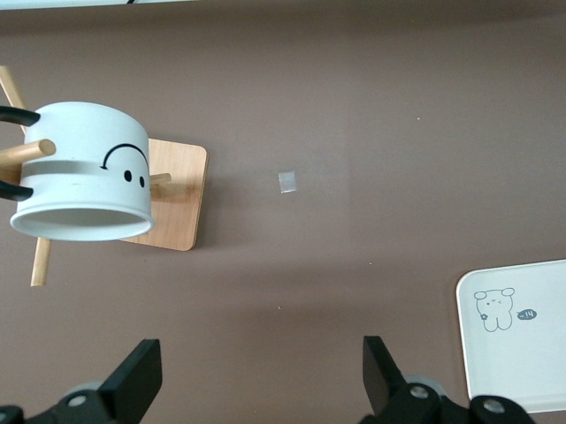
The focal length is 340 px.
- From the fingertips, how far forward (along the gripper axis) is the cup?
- 75 mm.
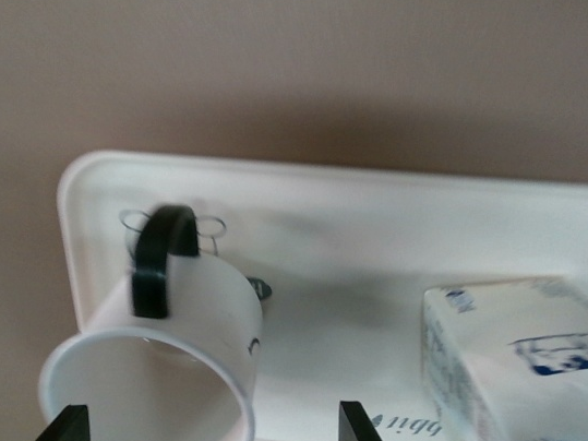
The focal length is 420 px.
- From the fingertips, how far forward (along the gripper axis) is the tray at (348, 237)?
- 71 mm.
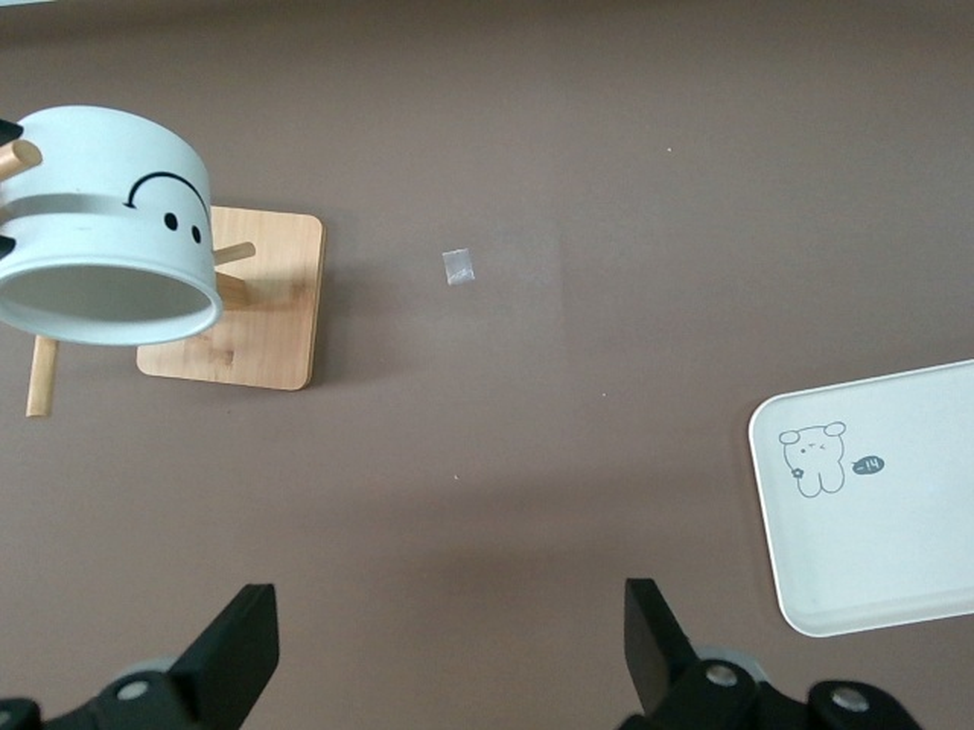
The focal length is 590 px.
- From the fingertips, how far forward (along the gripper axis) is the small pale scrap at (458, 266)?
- 386 mm.
